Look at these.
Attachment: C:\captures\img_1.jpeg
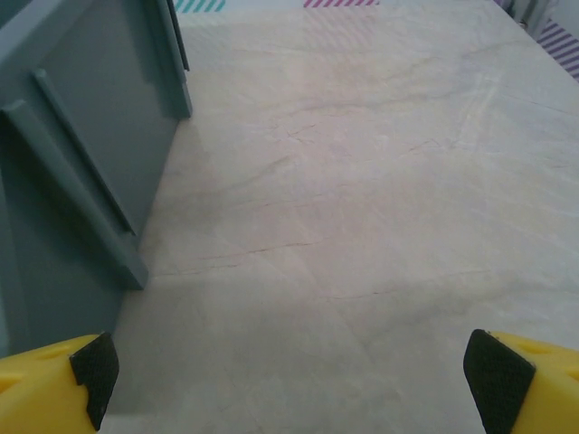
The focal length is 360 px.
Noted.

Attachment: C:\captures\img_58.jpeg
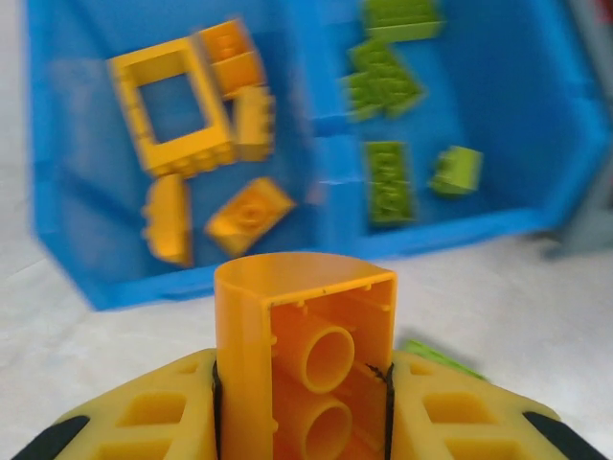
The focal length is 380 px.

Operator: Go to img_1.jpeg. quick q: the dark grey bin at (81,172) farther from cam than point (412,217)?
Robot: No.
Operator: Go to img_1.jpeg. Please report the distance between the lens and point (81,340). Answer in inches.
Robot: Roughly 3.4 in from the viewpoint.
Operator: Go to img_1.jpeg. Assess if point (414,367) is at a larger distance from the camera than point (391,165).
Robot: No.
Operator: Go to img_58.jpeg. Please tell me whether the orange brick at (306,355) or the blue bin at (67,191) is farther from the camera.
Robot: The blue bin is the farther one.
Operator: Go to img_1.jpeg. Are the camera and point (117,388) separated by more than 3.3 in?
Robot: Yes.
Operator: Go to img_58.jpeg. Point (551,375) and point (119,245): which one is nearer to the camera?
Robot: The nearer one is point (119,245).
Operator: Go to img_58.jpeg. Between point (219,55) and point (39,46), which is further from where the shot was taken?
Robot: Point (219,55), it's more distant.
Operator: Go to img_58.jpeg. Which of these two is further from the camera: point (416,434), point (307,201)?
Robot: The more distant is point (307,201).
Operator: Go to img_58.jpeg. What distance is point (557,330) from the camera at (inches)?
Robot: Approximately 11.5 in.
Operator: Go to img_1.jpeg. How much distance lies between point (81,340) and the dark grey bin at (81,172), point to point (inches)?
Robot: I get 2.4 in.
